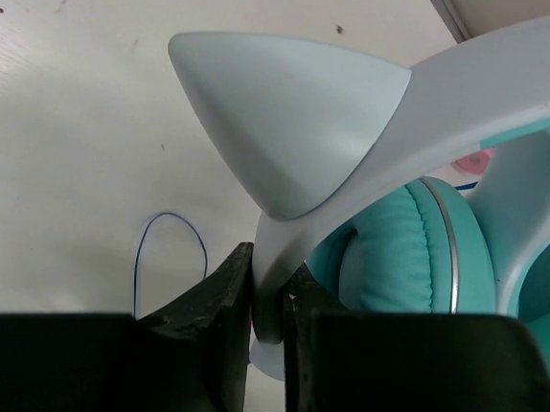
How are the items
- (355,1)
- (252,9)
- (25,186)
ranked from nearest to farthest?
(25,186) → (252,9) → (355,1)

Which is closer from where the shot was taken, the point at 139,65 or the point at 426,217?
the point at 426,217

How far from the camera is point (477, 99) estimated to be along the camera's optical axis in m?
0.071

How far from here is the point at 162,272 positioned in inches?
17.51

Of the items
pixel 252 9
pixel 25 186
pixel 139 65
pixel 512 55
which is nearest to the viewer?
pixel 512 55

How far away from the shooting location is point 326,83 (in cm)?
8.0

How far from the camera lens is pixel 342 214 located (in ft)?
0.274

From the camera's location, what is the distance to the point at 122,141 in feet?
1.264

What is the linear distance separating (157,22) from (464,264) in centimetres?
38.1

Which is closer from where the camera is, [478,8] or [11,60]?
[11,60]

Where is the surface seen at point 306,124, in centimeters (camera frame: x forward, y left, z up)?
(8.1, -0.7, 1.8)

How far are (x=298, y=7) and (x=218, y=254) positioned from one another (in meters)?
0.318

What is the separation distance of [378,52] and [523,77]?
0.519m

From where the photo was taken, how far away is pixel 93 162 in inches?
14.78

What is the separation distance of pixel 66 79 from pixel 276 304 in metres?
0.338

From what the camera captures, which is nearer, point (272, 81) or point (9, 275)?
point (272, 81)

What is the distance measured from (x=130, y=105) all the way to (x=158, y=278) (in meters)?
0.196

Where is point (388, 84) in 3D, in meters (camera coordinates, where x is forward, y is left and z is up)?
(0.082, -0.025, 0.026)

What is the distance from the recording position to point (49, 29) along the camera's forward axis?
330 mm

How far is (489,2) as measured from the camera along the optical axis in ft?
1.857

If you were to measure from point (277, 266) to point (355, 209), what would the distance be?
0.093ft

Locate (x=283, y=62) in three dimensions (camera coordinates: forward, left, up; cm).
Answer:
(8.0, -0.2, 3.0)

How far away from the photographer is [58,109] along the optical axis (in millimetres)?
349
